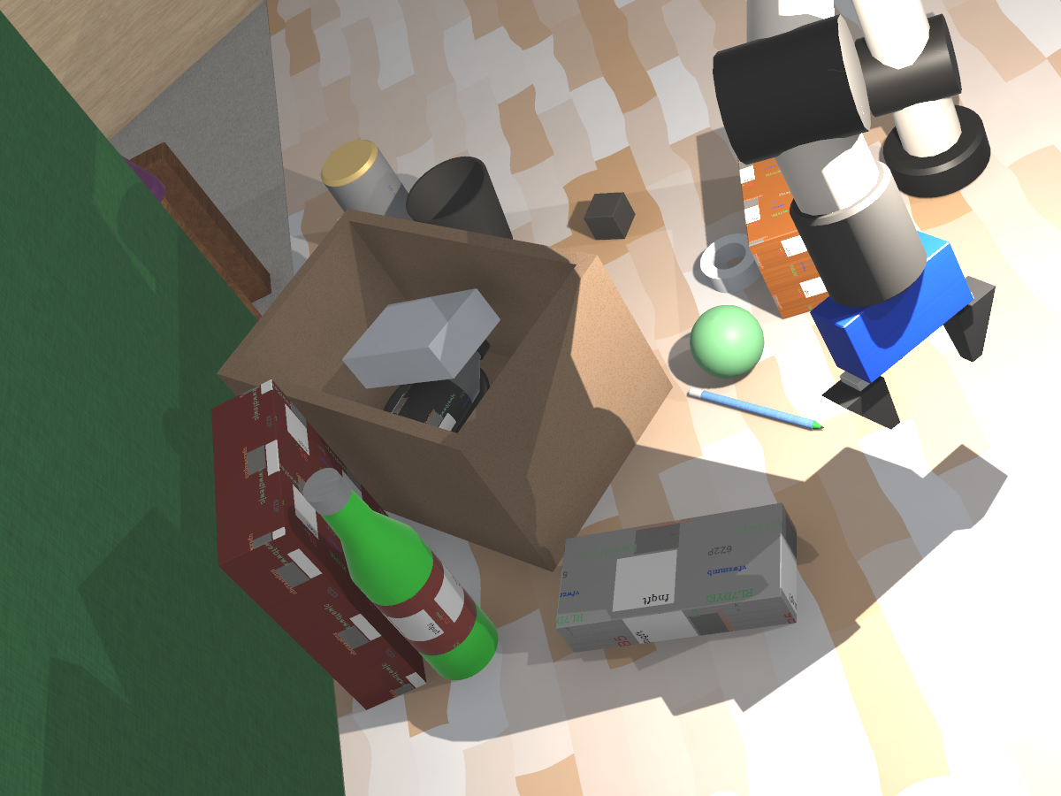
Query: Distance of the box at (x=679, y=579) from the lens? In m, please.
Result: ~1.2 m
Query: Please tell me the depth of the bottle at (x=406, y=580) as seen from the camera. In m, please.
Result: ~1.1 m
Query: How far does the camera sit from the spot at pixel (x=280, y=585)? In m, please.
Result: ~1.1 m
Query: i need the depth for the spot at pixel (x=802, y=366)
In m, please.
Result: ~1.3 m
